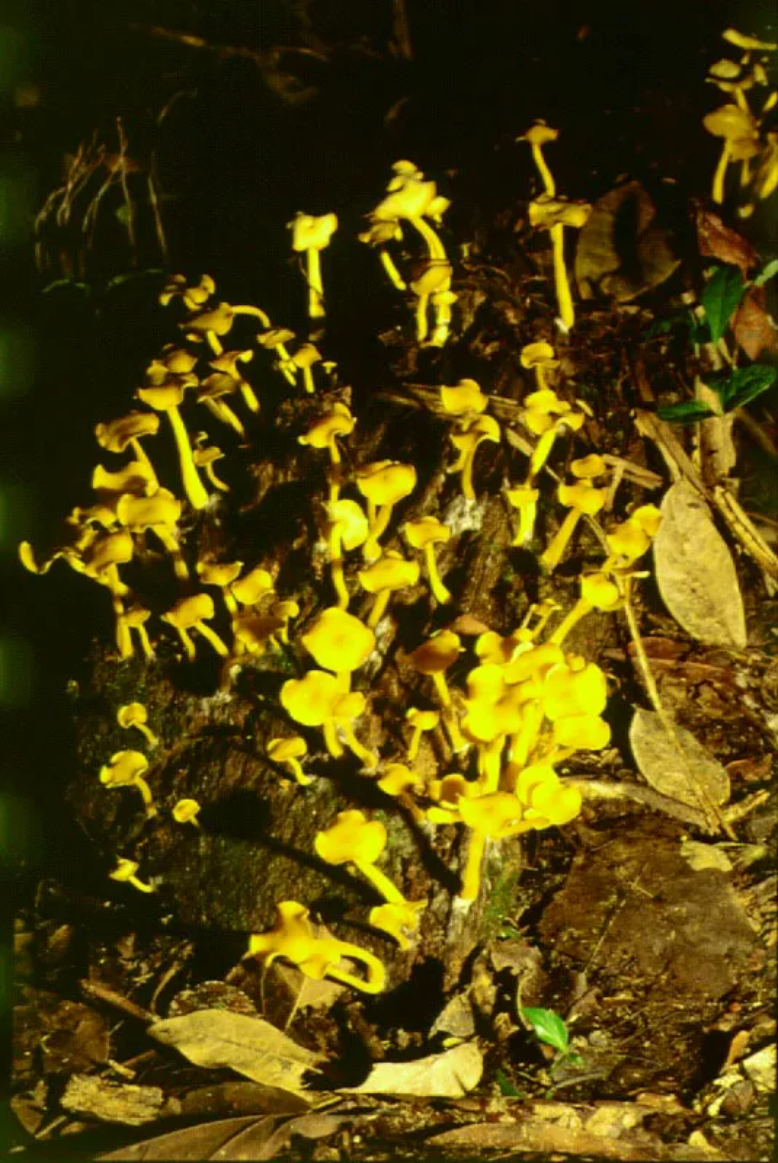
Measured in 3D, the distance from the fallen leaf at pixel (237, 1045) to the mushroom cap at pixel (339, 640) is 14.5cm.
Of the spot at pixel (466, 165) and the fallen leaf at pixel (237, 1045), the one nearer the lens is the fallen leaf at pixel (237, 1045).
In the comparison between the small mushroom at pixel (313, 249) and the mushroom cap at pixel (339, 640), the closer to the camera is the mushroom cap.
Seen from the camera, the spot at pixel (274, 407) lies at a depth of 52.0cm.
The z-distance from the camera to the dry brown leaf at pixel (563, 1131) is 36.4cm.
